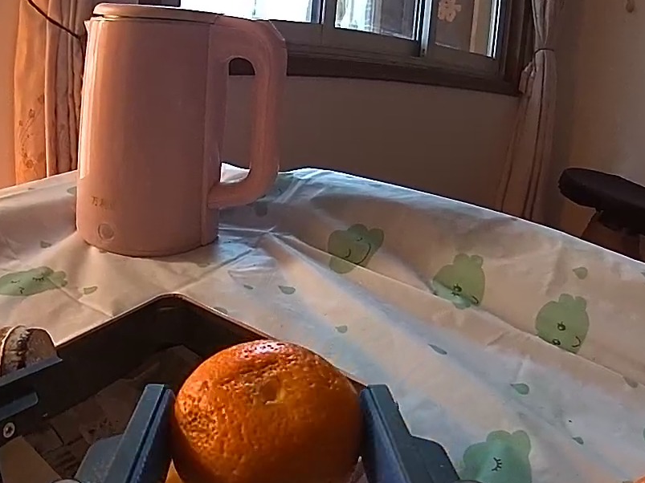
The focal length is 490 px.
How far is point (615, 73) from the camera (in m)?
1.802
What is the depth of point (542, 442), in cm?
23.5
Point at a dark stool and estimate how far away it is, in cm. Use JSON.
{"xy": [629, 213], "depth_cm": 152.0}
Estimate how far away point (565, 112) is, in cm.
209.0
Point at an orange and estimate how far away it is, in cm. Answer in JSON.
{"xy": [267, 424], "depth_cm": 9.7}
